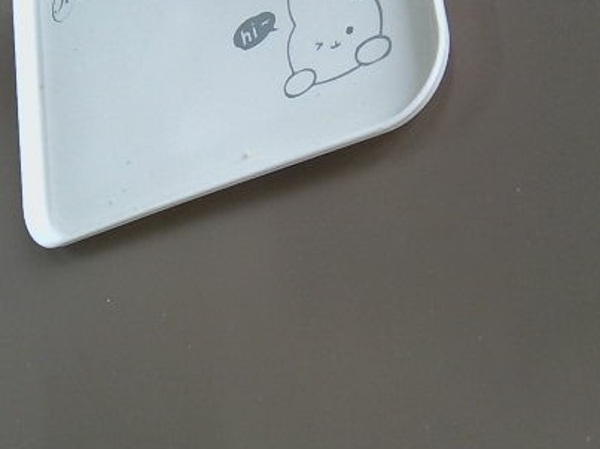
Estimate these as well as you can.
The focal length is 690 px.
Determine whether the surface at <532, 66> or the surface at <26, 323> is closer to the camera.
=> The surface at <532, 66> is closer.
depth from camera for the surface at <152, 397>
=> 0.383 m or so.
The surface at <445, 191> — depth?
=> Somewhere near 0.287 m.
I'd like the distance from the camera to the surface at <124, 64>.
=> That's 0.420 m.
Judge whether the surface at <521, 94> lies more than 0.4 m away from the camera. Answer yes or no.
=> No.
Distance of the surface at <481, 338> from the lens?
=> The surface at <481, 338> sits about 0.272 m away.
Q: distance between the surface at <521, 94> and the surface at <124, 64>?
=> Straight line: 0.249 m.
